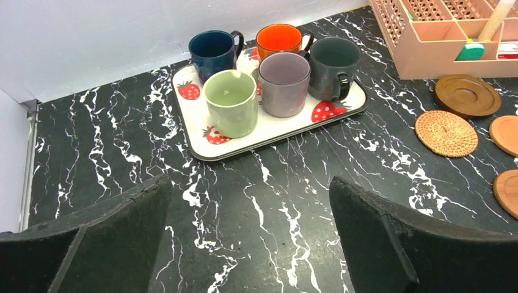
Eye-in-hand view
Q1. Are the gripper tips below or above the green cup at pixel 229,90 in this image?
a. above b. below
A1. b.

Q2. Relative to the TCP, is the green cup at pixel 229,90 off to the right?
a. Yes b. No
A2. b.

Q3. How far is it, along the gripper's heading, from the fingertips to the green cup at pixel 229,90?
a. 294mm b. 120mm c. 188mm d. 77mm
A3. a.

